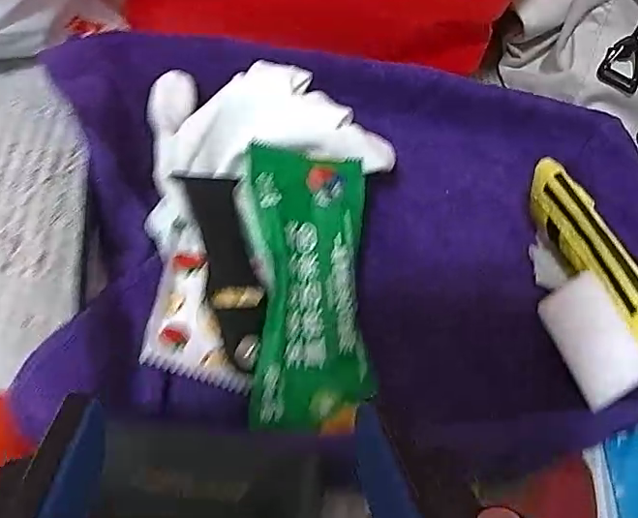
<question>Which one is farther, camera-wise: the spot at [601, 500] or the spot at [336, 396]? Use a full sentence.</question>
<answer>Of the spot at [601, 500] and the spot at [336, 396], the camera is farther from the spot at [601, 500].</answer>
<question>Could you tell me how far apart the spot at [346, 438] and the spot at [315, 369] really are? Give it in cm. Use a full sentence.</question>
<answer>The vector from the spot at [346, 438] to the spot at [315, 369] has a length of 3.6 cm.</answer>
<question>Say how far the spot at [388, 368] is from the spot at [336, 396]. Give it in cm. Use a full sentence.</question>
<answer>As the crow flies, the spot at [388, 368] to the spot at [336, 396] is 3.8 cm.</answer>
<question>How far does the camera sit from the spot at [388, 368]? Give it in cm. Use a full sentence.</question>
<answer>From where the picture was taken, the spot at [388, 368] is about 25.2 cm away.</answer>
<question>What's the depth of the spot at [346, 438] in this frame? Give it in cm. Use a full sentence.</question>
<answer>The range from the camera to the spot at [346, 438] is 19.5 cm.</answer>
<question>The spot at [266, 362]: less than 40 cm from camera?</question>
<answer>yes</answer>
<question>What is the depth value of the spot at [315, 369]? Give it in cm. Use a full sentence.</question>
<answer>The z-distance from the camera to the spot at [315, 369] is 22.4 cm.</answer>
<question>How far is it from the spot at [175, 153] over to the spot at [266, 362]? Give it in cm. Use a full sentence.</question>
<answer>The distance from the spot at [175, 153] to the spot at [266, 362] is 9.8 cm.</answer>
